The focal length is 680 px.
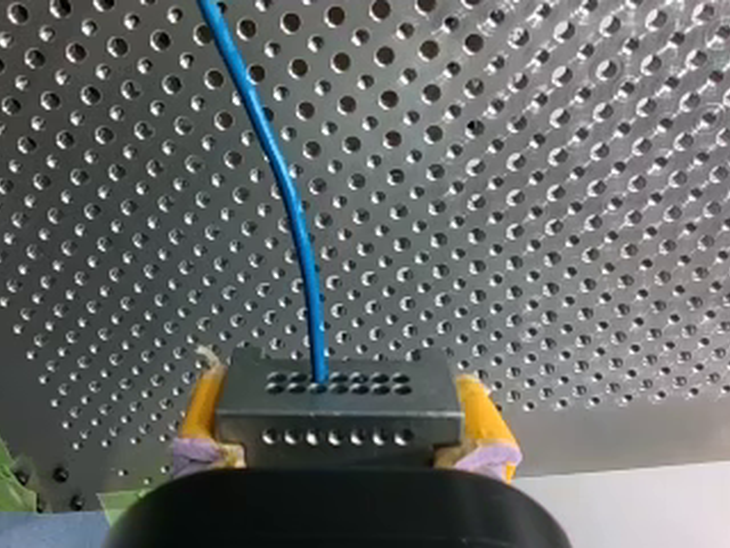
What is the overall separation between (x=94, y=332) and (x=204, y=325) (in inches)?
2.58

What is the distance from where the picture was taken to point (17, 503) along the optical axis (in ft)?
1.60

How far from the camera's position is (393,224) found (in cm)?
36.9

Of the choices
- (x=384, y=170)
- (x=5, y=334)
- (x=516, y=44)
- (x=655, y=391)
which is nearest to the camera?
(x=516, y=44)

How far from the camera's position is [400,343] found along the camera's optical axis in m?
0.42

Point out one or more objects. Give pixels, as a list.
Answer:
- single blue cable (295, 215)

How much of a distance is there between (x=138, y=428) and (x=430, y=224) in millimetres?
239

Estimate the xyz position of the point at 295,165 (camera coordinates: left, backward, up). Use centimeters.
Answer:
(3.6, -35.2, 5.6)

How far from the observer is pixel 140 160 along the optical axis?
0.34 metres

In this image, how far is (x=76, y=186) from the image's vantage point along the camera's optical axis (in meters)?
0.35

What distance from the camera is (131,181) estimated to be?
350mm

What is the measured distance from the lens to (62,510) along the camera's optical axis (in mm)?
491

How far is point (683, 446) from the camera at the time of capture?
468 millimetres

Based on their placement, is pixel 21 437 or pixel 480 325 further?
pixel 21 437

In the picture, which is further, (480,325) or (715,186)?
(480,325)

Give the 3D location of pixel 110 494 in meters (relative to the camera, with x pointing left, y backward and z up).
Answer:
(0.183, -0.484, -0.159)

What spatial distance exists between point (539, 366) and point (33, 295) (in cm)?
30.5

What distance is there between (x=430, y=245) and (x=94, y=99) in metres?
0.19
